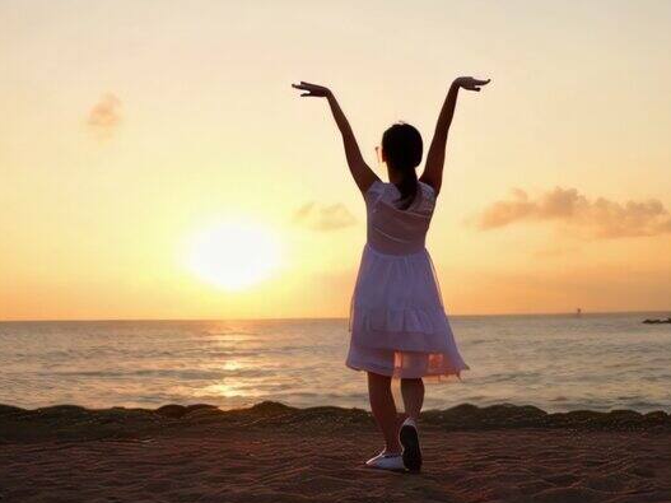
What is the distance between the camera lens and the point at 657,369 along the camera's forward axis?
27340 mm

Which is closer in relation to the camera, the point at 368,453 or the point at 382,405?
the point at 382,405

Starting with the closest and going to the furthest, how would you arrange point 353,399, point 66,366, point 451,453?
point 451,453 → point 353,399 → point 66,366

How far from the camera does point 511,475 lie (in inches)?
197

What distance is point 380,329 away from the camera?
5049mm

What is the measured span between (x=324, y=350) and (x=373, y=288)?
51256 mm

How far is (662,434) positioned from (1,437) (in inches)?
238

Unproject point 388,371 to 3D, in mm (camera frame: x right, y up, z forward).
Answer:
(342, -764, 5067)

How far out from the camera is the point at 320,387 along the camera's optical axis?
2377 centimetres

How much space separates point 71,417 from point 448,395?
10.6 meters

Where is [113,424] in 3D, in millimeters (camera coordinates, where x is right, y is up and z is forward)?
(-2224, -1743, 8122)

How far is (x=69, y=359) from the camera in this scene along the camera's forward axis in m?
43.0

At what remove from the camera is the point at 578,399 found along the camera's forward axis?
706 inches

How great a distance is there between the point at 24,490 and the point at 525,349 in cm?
4679

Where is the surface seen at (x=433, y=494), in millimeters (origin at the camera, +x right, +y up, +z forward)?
(562, -1392, 4535)

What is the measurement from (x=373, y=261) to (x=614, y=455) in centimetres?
238

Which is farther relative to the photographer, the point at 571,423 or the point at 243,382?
the point at 243,382

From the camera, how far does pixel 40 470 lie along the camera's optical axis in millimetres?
5761

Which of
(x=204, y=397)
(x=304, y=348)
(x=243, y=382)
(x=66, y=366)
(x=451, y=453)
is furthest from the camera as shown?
(x=304, y=348)

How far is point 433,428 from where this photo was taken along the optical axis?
7.70 meters

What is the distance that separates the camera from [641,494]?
4.42 m

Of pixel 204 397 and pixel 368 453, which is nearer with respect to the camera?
pixel 368 453

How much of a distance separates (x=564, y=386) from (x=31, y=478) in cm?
1878
